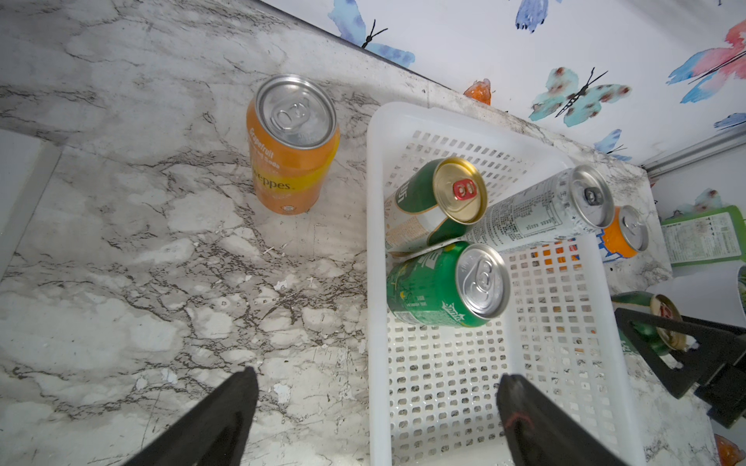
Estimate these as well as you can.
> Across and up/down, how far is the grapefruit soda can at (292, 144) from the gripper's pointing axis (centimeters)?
Left: 5.5 cm, then up: 6.2 cm
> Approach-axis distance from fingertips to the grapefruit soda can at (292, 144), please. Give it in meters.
0.117 m
